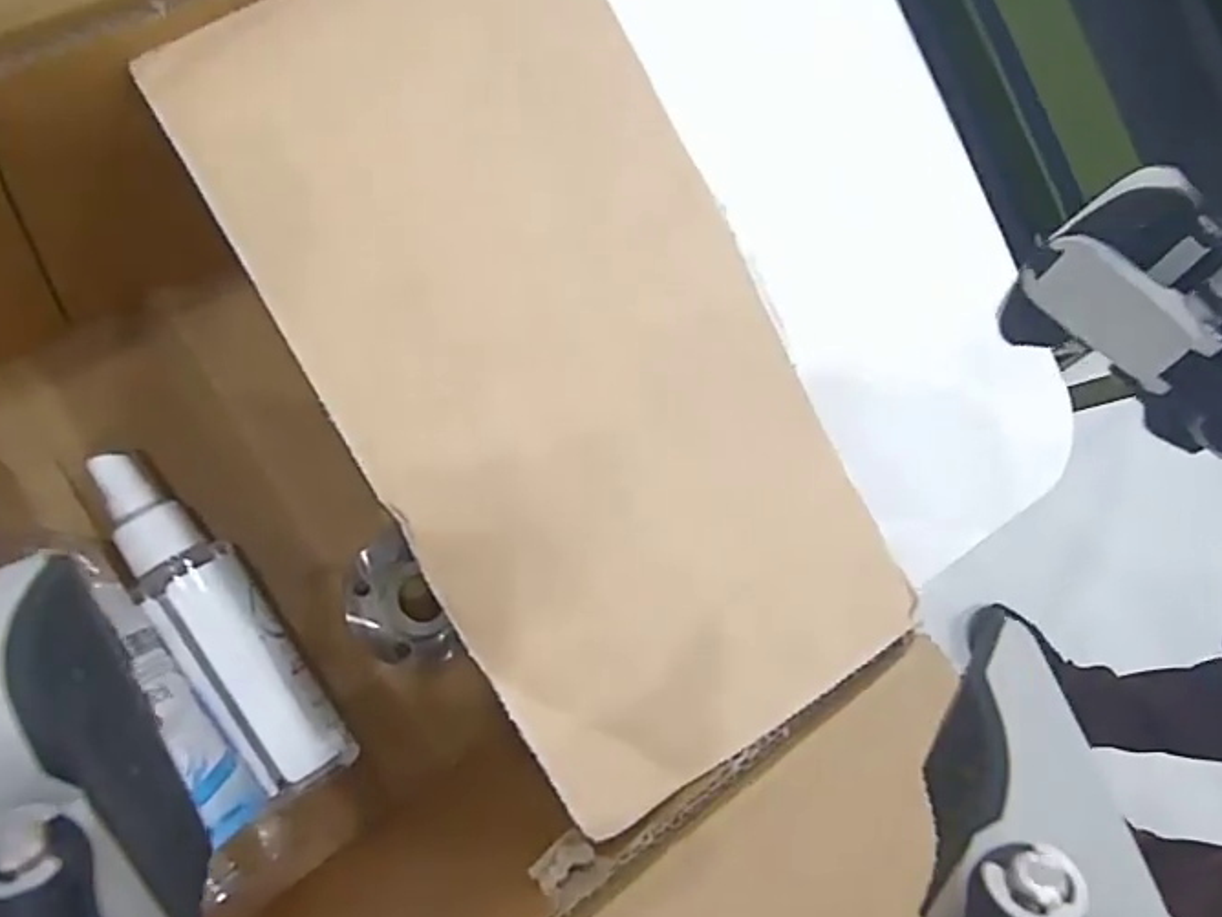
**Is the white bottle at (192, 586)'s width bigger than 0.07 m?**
No

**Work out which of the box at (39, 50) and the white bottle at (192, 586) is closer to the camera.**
box

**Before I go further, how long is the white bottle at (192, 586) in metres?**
0.140

